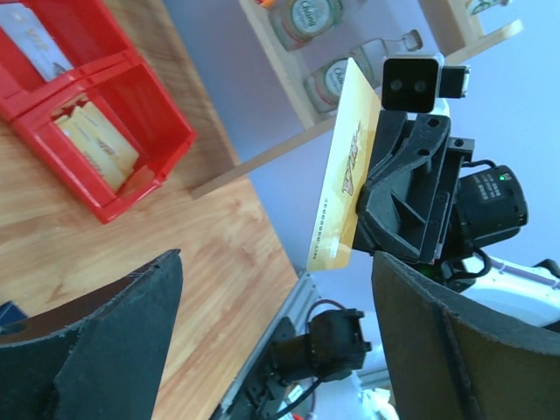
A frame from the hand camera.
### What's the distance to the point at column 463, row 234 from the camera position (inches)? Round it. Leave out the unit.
13

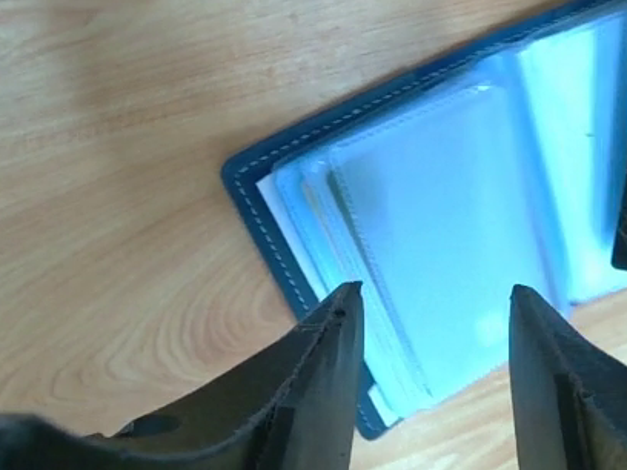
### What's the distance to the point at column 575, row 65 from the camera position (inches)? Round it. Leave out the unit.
7

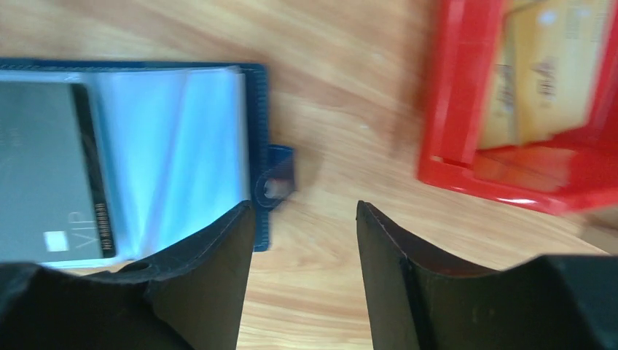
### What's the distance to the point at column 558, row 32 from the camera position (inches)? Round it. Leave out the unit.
7

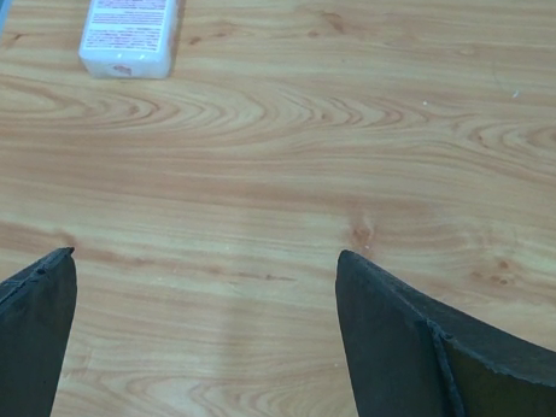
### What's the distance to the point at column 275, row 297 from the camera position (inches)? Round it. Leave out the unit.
14

